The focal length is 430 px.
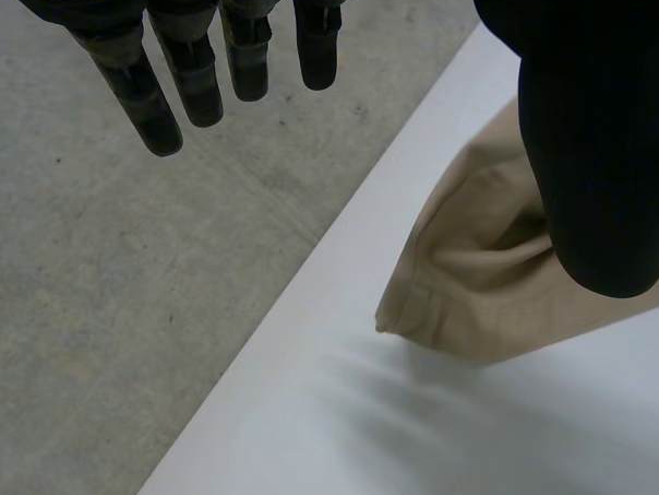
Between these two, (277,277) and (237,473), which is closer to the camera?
(237,473)

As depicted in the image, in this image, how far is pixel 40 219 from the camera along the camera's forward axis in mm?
491

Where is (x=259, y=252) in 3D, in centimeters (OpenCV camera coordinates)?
(-9.8, 0.8, 60.3)

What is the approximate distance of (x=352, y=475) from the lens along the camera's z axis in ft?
0.87

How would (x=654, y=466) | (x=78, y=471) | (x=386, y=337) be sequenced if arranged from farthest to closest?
(x=78, y=471), (x=386, y=337), (x=654, y=466)

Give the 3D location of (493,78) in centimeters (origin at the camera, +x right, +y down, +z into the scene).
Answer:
(20.5, -21.2, 53.2)

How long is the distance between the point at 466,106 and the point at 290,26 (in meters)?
0.29

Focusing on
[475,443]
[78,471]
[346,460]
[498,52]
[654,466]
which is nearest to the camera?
[654,466]

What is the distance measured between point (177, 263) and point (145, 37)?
0.957 ft

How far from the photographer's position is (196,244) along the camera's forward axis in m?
0.57

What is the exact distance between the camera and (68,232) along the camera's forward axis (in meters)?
0.50

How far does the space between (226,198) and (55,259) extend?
0.21 m

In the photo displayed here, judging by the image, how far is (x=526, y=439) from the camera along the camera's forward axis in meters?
0.20

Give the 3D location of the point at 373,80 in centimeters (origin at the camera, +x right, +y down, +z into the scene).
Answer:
(7.2, -27.2, 69.6)

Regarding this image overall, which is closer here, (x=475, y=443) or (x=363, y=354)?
(x=475, y=443)

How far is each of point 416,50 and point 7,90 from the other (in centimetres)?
59.5

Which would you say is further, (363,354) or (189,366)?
(189,366)

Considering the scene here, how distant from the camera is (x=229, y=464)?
39.2 cm

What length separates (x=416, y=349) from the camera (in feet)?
0.98

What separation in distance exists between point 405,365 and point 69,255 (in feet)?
1.38

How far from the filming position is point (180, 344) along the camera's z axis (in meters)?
0.55

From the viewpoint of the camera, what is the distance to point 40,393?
485 millimetres

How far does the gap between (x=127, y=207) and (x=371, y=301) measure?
33.6 centimetres
